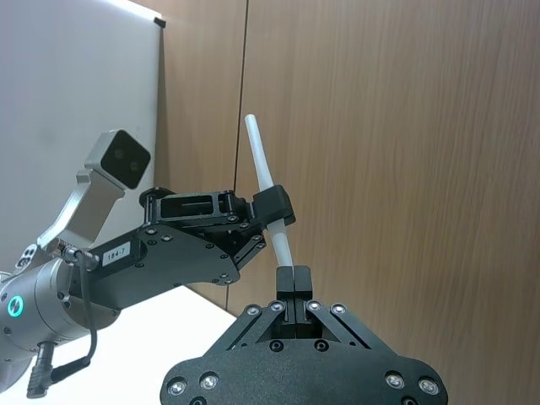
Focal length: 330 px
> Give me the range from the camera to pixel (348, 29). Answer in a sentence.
I'd say 48 cm.
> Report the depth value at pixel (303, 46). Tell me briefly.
Roughly 54 cm from the viewpoint.
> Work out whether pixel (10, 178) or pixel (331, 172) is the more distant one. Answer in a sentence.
Pixel (10, 178) lies farther out.
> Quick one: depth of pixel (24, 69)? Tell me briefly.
About 68 cm.
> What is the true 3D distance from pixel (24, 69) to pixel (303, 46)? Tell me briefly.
Looks like 58 cm.
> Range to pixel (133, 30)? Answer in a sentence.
The depth is 82 cm.
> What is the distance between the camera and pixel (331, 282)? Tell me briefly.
Close to 51 cm.
